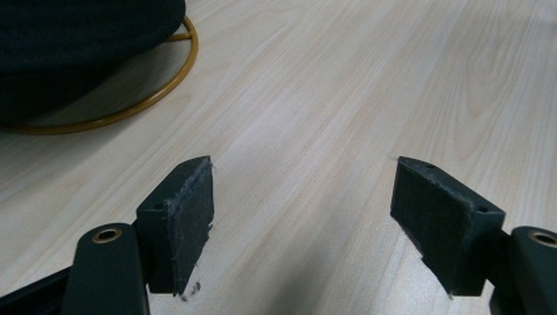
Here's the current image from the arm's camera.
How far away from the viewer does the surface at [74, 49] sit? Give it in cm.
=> About 12.2 centimeters
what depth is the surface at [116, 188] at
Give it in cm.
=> About 15.2 centimeters
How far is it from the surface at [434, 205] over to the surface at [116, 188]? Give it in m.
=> About 0.149 meters
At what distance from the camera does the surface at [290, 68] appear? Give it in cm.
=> About 21.2 centimeters
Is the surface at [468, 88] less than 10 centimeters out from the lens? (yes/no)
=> No
